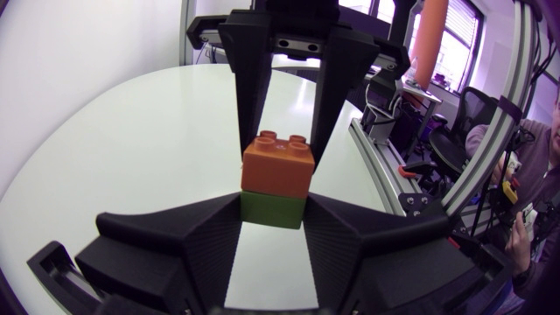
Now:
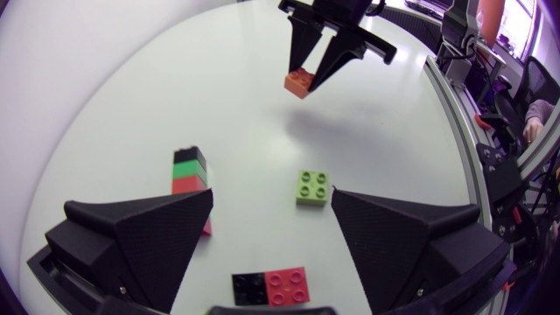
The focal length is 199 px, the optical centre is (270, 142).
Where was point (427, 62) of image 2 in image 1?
[352, 124]
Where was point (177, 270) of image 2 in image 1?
on the gripper
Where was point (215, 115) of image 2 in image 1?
[153, 187]
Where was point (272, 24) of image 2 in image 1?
[211, 95]
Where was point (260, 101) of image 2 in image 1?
[192, 175]
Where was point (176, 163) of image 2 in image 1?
hidden
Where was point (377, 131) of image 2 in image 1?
hidden
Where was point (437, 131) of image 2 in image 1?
[360, 189]
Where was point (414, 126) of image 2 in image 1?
[336, 188]
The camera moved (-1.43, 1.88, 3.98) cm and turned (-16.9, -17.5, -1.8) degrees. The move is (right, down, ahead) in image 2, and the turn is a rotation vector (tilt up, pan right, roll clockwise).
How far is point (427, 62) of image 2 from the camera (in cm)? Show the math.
Same point in image 1: (352, 124)
Lens distortion: too large to triangulate
Estimated depth ≈ 33.6 cm
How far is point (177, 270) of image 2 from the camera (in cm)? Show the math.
Same point in image 1: it moves with the camera, so can't triangulate
Estimated depth ≈ 6.2 cm
